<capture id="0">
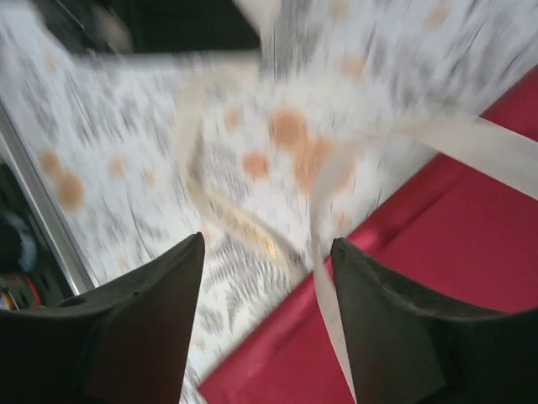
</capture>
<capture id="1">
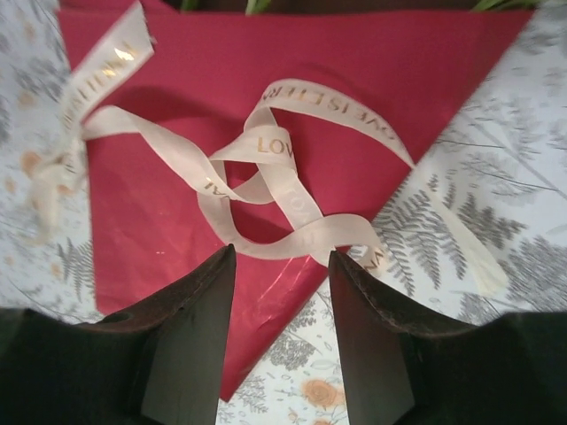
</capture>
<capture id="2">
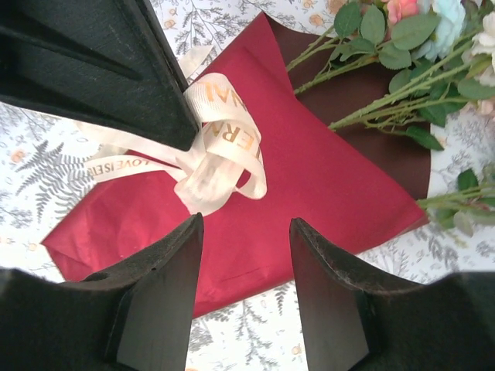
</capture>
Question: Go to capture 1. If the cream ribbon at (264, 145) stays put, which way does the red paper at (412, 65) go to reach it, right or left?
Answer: left

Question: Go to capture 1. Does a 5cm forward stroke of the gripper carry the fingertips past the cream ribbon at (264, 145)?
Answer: no

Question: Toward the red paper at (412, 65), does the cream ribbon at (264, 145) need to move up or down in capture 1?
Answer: up

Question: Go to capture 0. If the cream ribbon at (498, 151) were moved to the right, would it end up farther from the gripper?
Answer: yes

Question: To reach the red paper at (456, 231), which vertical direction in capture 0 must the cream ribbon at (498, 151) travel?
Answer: down

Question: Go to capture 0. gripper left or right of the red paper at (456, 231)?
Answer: left

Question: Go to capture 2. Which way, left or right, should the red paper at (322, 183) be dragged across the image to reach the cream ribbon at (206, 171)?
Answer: left

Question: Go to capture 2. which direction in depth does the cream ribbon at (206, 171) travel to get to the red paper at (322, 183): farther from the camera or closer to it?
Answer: farther

